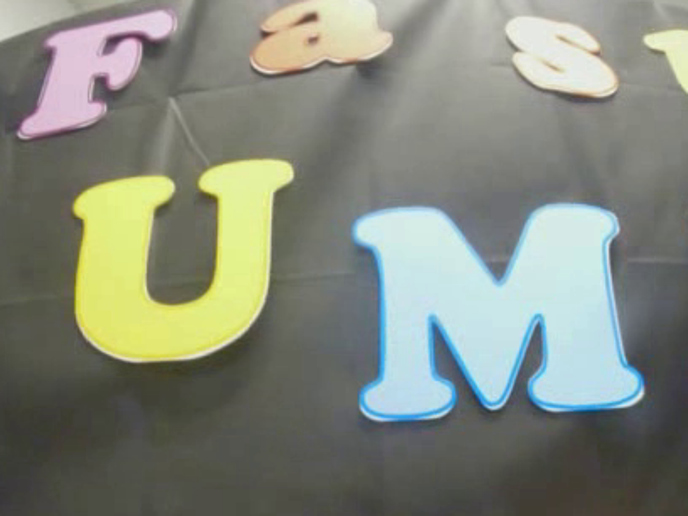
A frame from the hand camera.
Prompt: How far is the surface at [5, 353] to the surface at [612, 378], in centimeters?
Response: 92

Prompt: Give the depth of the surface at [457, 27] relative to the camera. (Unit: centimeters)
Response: 96

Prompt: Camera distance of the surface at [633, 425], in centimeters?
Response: 65

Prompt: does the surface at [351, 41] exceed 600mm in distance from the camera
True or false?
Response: True

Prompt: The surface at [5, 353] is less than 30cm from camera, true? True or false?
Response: False

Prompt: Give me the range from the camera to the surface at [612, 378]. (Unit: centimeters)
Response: 66

